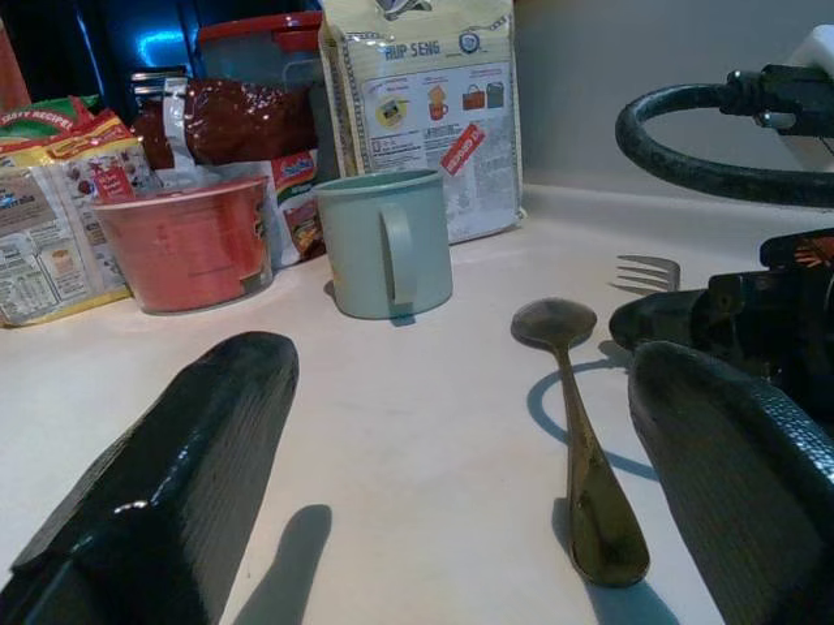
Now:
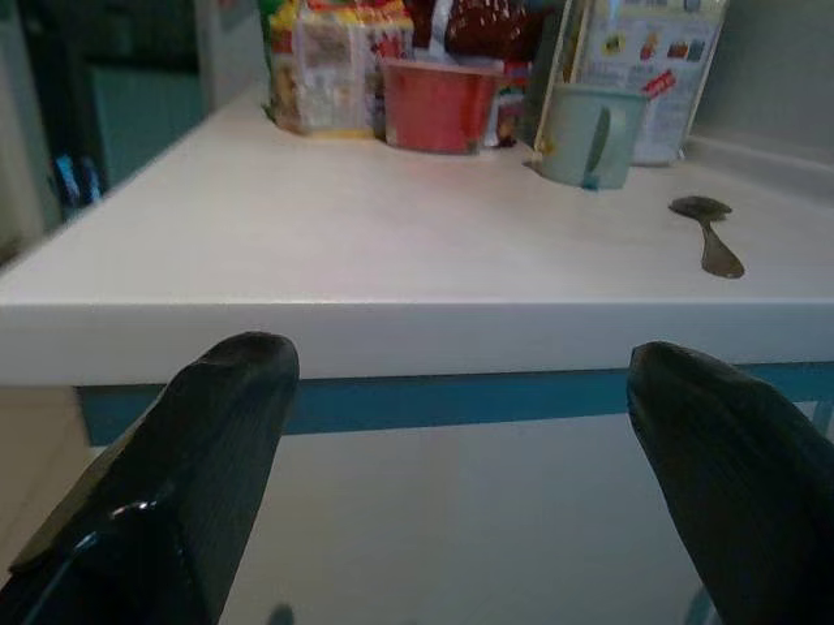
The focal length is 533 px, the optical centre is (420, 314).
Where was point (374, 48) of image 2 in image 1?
[85, 187]
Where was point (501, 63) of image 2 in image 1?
[267, 163]
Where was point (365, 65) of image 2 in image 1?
[79, 212]
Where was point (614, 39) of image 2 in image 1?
[391, 106]
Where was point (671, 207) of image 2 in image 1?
[515, 331]
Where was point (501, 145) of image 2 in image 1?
[305, 258]
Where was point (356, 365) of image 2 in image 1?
out of view
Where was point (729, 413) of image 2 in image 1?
on the gripper
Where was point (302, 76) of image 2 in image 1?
out of view
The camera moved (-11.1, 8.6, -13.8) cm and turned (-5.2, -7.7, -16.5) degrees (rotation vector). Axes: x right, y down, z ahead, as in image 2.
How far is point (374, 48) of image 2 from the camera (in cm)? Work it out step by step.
In image 1: (85, 187)
Lens distortion: small
Without the rotation = (85, 187) rotated by (5.2, 7.7, 16.5) degrees = (221, 68)
Parallax in x = 221 - 374 = -153 px
Pixels from centre = 221 - 420 = -199 px
Depth = (focal length × move right - pixels from centre × move ahead) / parallax = (533 × (-11.1) - (-199) × (-13.8)) / (-153) = (-5916.3 - 2746.2) / (-153) = -8662.5 / (-153) = 56.6 cm
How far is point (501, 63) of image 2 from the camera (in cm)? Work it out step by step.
In image 1: (267, 163)
Lens distortion: small
Without the rotation = (267, 163) rotated by (5.2, 7.7, 16.5) degrees = (393, 86)
Parallax in x = 393 - 501 = -108 px
Pixels from centre = 393 - 420 = -27 px
Depth = (focal length × move right - pixels from centre × move ahead) / parallax = (533 × (-11.1) - (-27) × (-13.8)) / (-108) = (-5916.3 - 372.6) / (-108) = -6288.9 / (-108) = 58.2 cm
